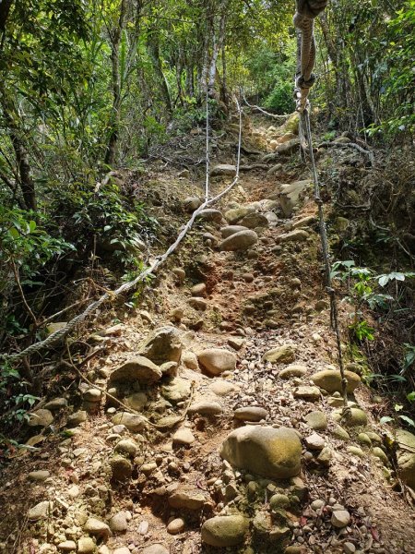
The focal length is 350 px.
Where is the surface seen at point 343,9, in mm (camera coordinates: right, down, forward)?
(1741, -3417, 4508)

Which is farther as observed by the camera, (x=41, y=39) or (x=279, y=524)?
(x=41, y=39)

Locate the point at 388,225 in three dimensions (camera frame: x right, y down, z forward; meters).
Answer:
(1.57, -0.44, 3.05)

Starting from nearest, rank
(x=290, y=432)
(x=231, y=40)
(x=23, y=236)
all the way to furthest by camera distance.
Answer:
1. (x=290, y=432)
2. (x=23, y=236)
3. (x=231, y=40)

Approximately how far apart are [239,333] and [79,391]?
1.23 meters

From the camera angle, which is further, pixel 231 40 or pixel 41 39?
pixel 231 40

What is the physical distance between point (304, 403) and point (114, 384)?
1.06 m

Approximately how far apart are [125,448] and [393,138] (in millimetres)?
3718

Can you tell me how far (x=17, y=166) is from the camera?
2.52 m

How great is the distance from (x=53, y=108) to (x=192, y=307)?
1799mm

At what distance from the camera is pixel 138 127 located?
18.6ft

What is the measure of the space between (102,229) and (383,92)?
3.27 metres

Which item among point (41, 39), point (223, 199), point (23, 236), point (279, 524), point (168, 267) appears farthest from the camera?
point (223, 199)

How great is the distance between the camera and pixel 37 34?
7.55 feet

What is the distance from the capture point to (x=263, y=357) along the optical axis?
7.66ft

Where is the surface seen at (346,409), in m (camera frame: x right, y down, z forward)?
(0.70, 0.66, 1.77)

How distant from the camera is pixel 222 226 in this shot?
156 inches

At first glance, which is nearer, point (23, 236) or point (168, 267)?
point (23, 236)

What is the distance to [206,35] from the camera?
6.60m

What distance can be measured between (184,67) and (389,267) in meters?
6.85

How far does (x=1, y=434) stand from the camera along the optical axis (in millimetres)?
1754

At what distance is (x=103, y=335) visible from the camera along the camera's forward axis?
7.60 ft

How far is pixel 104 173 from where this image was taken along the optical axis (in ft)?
11.5
